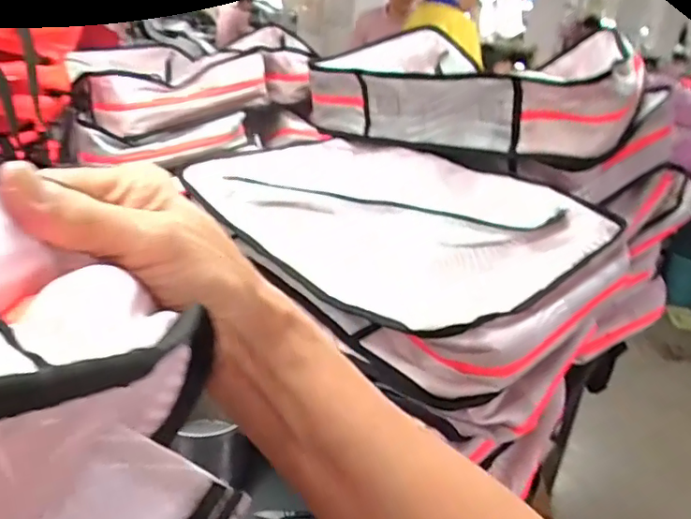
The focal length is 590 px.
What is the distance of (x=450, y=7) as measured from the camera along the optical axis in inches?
93.63

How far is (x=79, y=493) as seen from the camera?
15.3cm

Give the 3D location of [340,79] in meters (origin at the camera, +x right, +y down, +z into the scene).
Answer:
(-0.008, -0.286, 0.929)

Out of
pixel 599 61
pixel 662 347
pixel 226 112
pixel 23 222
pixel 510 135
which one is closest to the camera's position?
pixel 23 222

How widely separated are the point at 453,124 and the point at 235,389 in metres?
0.662

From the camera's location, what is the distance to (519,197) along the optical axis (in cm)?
77.1

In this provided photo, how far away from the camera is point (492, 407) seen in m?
0.547

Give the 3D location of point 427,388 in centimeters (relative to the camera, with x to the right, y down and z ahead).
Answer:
(7.6, 12.0, 54.5)

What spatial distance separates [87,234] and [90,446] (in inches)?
3.71

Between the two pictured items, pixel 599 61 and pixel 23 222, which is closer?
pixel 23 222

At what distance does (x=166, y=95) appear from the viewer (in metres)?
1.088

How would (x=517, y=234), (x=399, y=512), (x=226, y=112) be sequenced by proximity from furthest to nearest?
(x=226, y=112) → (x=517, y=234) → (x=399, y=512)

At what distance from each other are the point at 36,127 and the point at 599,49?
95.2 centimetres

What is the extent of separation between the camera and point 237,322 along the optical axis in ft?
0.828

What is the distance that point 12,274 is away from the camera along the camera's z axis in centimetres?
19.7

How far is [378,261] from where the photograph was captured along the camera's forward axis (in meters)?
0.765

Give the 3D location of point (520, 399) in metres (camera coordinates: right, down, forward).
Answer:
(0.168, 0.135, 0.564)

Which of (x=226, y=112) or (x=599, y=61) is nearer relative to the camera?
(x=599, y=61)

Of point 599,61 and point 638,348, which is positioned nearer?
point 599,61

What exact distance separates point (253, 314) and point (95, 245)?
0.071m

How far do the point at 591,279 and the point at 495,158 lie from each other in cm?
27.8

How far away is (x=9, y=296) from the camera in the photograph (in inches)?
7.70

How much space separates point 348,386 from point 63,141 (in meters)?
1.007
